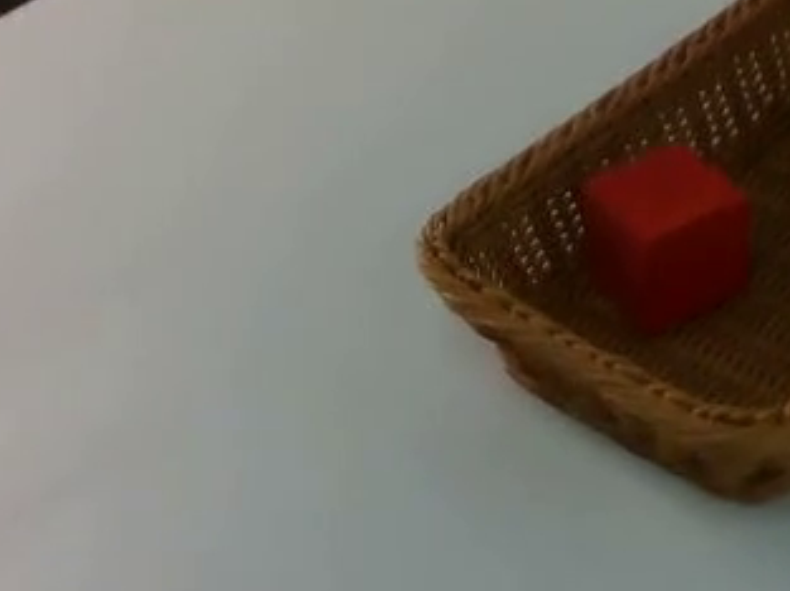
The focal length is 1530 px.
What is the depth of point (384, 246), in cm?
70.6
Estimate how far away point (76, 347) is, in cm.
67.9
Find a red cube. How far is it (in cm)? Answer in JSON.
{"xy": [665, 215], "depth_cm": 60.0}
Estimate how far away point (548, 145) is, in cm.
63.6
